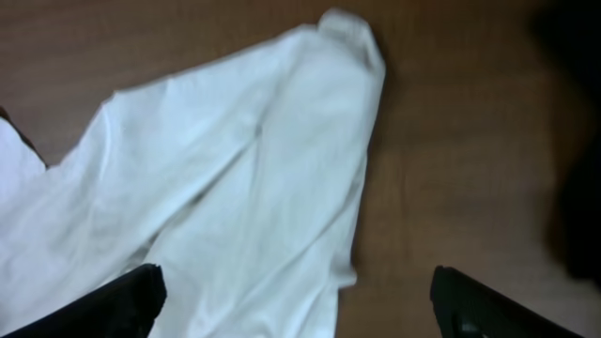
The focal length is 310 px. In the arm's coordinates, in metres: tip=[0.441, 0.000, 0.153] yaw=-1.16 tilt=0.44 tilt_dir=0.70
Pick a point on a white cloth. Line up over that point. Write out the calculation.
White cloth: pixel (205, 184)
Spot straight below the gripper: (324, 207)
Offset right in the picture ≈ -0.108 m
Offset up in the picture ≈ 0.018 m
Picture right, in the arm's axes = (cos(yaw), sin(yaw)) = (cos(-1.16), sin(-1.16)) = (0.399, -0.917)
Picture up, in the arm's axes = (-sin(yaw), cos(yaw)) = (0.917, 0.399)
Move = offset right × picture right + offset up × picture up = -0.108 × (0.399, -0.917) + 0.018 × (0.917, 0.399) = (-0.027, 0.106) m
Goal = tip + move = (0.441, 0.000) + (-0.027, 0.106) = (0.414, 0.106) m
Distance to move = √((-0.027)² + 0.106²) = 0.109 m
Lined up before moving (within 0.02 m)? 0.109 ≥ 0.02, so no
